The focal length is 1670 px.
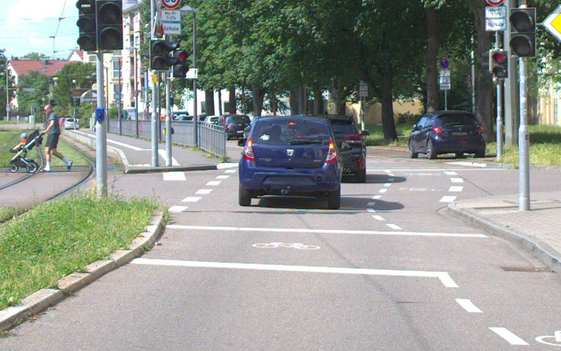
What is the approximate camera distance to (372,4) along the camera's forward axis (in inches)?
2597

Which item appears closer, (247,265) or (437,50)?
(247,265)

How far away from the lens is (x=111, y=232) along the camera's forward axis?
18680 millimetres

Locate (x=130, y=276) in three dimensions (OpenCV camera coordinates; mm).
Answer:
(-1338, 887, 14891)

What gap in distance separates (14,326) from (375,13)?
53.9m

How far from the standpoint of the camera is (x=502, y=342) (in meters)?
11.5

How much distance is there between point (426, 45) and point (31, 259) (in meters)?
51.5

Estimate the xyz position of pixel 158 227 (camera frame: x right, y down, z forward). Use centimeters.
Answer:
(-144, 61, 1967)

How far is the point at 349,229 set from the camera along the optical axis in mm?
22007

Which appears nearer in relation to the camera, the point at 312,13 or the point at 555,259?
the point at 555,259

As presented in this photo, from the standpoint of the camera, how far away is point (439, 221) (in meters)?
24.4

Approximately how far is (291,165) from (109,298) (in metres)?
14.0

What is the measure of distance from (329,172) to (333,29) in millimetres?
40517

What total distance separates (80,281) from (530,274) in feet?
16.5

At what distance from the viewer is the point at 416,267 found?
17.0 metres

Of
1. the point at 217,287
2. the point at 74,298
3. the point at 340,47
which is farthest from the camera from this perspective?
the point at 340,47

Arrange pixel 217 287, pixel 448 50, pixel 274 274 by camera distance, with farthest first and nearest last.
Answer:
pixel 448 50 → pixel 274 274 → pixel 217 287

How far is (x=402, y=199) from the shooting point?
3000 cm

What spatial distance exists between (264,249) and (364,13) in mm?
49701

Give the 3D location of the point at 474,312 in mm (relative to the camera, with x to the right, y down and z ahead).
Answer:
(1530, 1076, 13216)

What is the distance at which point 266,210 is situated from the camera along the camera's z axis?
25574mm

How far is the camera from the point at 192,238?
63.8 feet

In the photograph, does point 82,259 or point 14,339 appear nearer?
point 14,339
